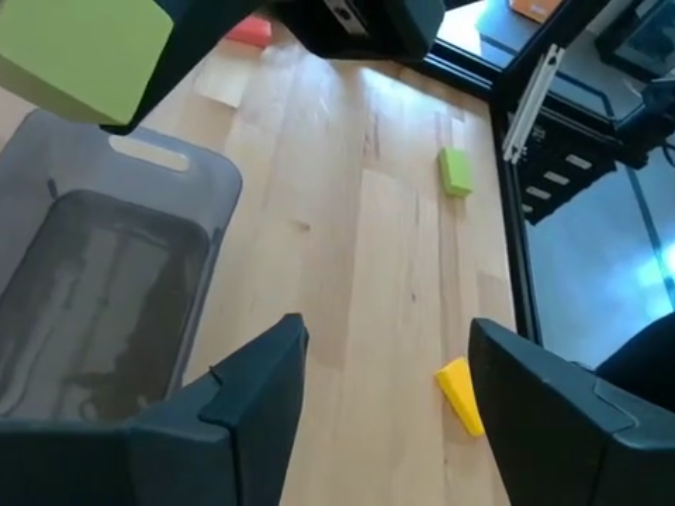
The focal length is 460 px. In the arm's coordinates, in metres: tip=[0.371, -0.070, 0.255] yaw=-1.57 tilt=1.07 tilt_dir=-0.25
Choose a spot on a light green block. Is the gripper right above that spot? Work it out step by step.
Light green block: pixel (68, 51)
Spot straight below the gripper: below the image
Offset right in the image ≈ -0.083 m
Offset up in the image ≈ 0.041 m
Image right, in the arm's axes = (cos(yaw), sin(yaw)) = (cos(-1.57), sin(-1.57)) = (0.001, -1.000)
Image up, in the arm's axes = (-sin(yaw), cos(yaw)) = (1.000, 0.001)
Move = offset right * image right + offset up * image up = -0.083 * (0.001, -1.000) + 0.041 * (1.000, 0.001) = (0.041, 0.083) m
Target = tip + move = (0.371, -0.070) + (0.041, 0.083) = (0.412, 0.013) m
Distance to move = sqrt(0.041^2 + 0.083^2) = 0.093 m
Lined up (within 0.02 m)? 0.093 >= 0.02, so no
